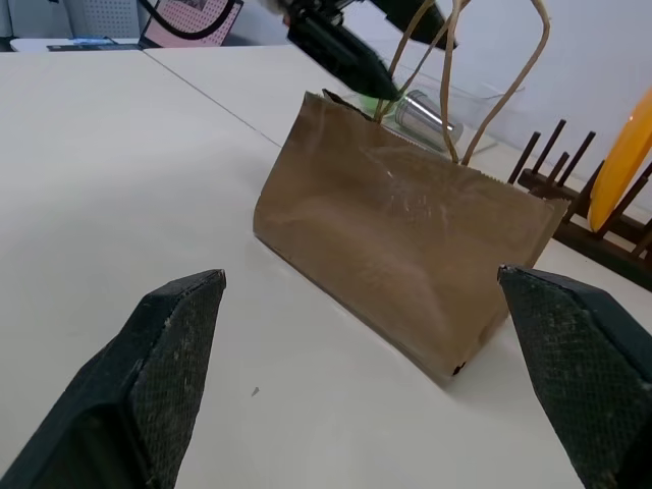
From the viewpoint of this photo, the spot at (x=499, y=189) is 0.232 m away.
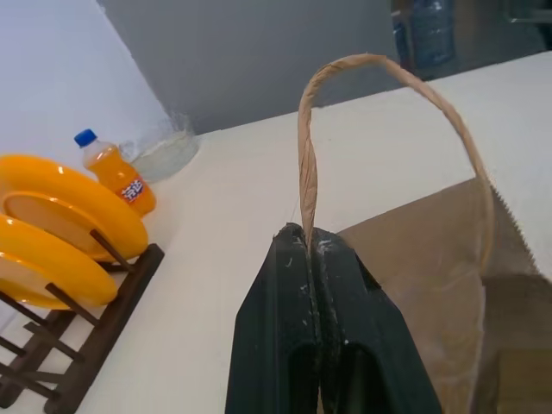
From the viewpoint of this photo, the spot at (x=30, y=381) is 0.336 m away.
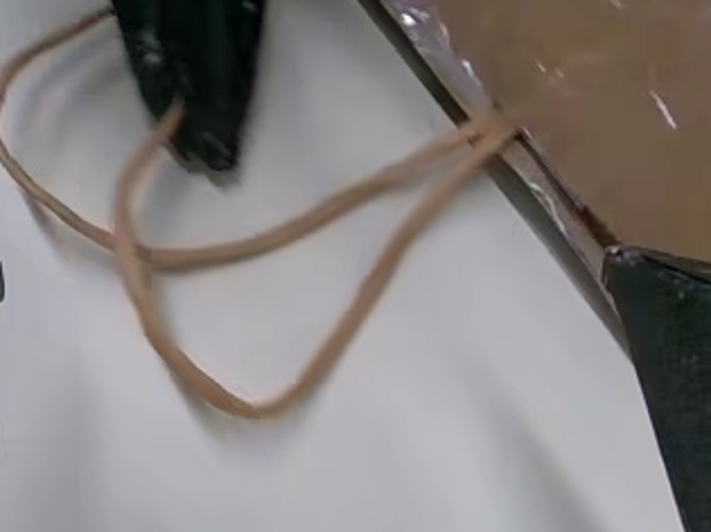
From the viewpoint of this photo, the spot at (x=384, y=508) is 0.167 m away.
